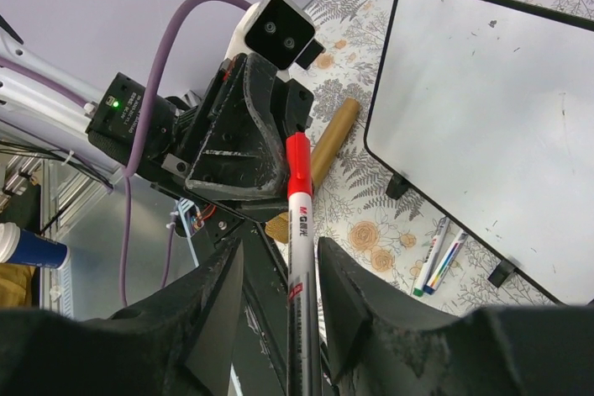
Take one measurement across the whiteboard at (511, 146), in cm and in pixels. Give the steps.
Actual size ≈ 20.6 cm
Edge pixels: (489, 246), (540, 18)
Size in the image = sqrt((540 - 489)^2 + (246 - 18)^2) = 234 px
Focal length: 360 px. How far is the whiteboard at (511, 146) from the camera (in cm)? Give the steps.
Depth = focal length * actual size / size in the image = 360 * 20.6 / 234 = 31.7 cm
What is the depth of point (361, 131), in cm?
53.3
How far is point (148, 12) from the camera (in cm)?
68.9
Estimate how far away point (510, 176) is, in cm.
32.4
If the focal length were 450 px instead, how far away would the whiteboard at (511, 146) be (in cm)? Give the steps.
Depth = focal length * actual size / size in the image = 450 * 20.6 / 234 = 39.6 cm
